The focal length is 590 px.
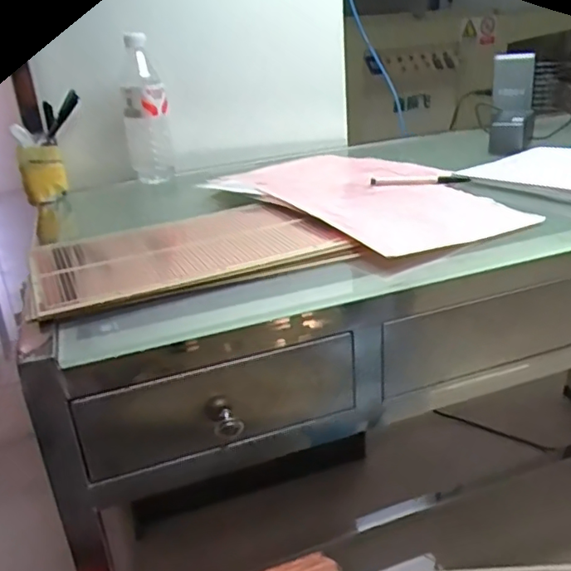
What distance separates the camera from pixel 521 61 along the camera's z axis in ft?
3.355

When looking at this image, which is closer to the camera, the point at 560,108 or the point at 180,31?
the point at 180,31

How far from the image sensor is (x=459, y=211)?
678mm

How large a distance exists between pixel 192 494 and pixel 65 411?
0.853 metres

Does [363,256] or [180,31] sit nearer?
[363,256]

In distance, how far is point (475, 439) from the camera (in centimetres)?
126.0

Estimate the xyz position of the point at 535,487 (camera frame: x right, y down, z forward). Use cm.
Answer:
(43.4, 35.1, 102.2)

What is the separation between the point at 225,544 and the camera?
1.107m

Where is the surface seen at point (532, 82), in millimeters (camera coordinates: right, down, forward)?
(433, -356, 1033)

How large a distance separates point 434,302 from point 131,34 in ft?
1.985

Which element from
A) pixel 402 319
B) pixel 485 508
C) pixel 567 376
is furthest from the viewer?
pixel 567 376

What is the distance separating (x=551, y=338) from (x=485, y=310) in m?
0.101

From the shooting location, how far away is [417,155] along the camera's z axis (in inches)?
42.32

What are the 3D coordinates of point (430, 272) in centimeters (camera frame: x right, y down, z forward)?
(13.9, -1.2, 56.4)

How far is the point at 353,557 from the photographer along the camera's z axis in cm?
96.1

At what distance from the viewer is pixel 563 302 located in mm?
616

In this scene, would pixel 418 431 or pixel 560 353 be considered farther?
pixel 418 431

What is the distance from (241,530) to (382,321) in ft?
2.534

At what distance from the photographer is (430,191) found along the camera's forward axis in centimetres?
75.6

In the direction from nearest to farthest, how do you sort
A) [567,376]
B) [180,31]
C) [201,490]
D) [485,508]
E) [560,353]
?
[560,353]
[180,31]
[485,508]
[201,490]
[567,376]

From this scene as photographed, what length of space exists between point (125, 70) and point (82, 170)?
16.0cm

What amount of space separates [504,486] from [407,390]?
58.4cm

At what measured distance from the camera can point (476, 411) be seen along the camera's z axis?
5.124 feet
